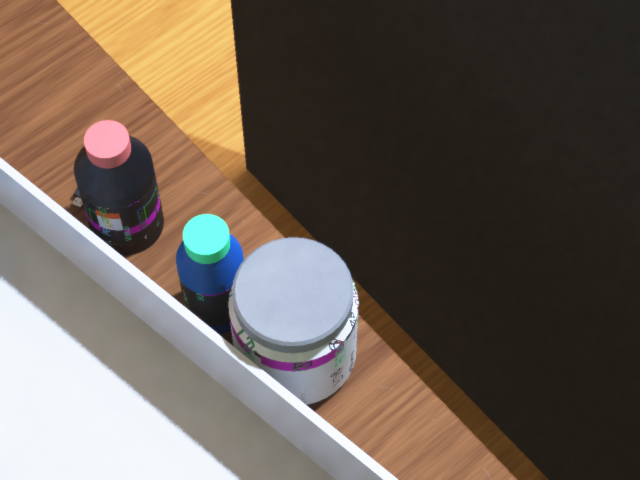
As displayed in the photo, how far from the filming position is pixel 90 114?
1120mm

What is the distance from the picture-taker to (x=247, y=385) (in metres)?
0.964

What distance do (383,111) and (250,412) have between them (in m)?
0.499

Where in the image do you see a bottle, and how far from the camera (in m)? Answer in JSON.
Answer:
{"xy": [208, 269], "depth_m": 0.957}

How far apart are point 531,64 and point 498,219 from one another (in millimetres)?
248

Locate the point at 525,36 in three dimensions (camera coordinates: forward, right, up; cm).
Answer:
(112.4, 15.8, 15.7)

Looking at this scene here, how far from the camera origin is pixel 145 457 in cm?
98.4

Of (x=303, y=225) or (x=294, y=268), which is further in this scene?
(x=303, y=225)

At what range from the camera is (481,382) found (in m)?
1.655

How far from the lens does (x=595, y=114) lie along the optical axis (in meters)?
1.111

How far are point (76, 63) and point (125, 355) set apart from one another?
25.7 cm

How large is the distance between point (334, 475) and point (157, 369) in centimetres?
14.6

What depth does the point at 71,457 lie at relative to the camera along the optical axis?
3.231ft

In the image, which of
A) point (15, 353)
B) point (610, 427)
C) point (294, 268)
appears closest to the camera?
point (294, 268)

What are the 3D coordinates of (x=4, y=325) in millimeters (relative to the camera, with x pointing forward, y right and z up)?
(1032, -223, -60)

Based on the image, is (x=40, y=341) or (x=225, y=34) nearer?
(x=40, y=341)

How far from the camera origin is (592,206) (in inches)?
47.28

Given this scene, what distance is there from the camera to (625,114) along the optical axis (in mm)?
1077
